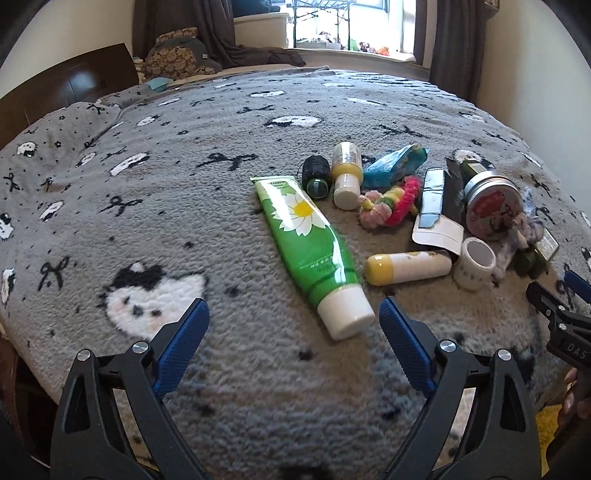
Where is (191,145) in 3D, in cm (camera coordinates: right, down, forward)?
(-17.2, -15.2, 32.3)

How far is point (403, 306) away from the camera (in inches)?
5.19

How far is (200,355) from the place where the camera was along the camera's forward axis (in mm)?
113

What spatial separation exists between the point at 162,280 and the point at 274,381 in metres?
0.11

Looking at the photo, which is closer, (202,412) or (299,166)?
(202,412)

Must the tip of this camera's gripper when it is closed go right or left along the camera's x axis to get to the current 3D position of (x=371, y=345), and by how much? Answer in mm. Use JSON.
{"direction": "right", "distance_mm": 44}

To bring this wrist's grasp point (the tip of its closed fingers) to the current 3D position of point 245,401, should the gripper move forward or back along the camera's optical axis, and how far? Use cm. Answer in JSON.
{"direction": "back", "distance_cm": 3.3}

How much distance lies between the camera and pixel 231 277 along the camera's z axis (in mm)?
151

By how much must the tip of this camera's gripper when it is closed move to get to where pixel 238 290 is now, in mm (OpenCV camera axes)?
(-38, 0, 13)

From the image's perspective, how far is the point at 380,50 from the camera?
153.9 centimetres

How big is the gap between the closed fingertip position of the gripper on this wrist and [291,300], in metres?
0.01

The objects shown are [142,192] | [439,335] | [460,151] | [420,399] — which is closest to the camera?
[420,399]

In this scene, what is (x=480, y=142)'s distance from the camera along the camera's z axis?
0.34 metres

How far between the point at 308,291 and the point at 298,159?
17.8cm

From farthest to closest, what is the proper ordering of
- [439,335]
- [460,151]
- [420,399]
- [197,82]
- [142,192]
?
[197,82] → [460,151] → [142,192] → [439,335] → [420,399]

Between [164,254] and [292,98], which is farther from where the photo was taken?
[292,98]

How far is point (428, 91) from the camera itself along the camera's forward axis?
2.354ft

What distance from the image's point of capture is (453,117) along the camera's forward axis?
1.442 ft

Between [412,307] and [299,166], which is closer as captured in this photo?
[412,307]

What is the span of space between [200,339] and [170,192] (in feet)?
0.62

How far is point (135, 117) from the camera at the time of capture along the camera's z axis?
554mm

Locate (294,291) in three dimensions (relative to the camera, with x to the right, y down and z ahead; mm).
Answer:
(-1, 34, 143)

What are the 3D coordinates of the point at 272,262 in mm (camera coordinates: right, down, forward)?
(-17, 17, 158)

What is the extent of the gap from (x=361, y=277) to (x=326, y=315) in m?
0.04

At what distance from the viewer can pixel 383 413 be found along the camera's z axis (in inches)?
3.49

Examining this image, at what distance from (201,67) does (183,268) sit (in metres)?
1.58

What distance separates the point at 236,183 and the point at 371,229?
0.14 m
